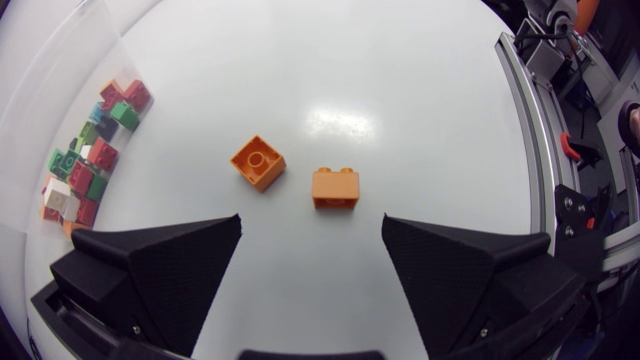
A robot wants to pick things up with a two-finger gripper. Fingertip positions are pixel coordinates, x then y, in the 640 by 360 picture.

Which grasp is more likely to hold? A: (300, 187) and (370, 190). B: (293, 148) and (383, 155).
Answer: A

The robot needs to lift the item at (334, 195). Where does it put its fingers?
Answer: [[335, 164], [335, 220]]

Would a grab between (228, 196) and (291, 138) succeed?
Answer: Yes

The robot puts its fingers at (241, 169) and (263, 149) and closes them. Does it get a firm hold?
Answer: No

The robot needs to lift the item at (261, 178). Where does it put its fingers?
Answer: [[236, 192], [286, 144]]

